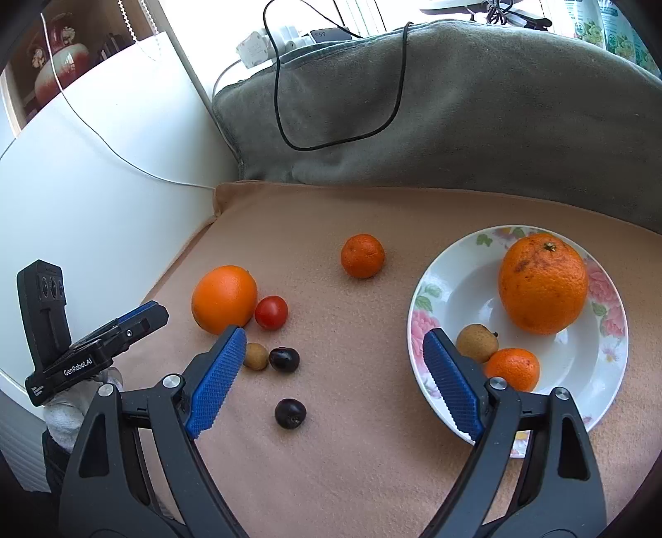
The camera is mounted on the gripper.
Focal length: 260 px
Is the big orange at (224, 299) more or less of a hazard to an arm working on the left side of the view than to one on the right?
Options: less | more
more
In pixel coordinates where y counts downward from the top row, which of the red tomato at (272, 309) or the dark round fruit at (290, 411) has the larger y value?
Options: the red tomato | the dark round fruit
the dark round fruit
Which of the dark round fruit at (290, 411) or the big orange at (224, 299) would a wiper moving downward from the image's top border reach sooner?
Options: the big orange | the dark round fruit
the big orange
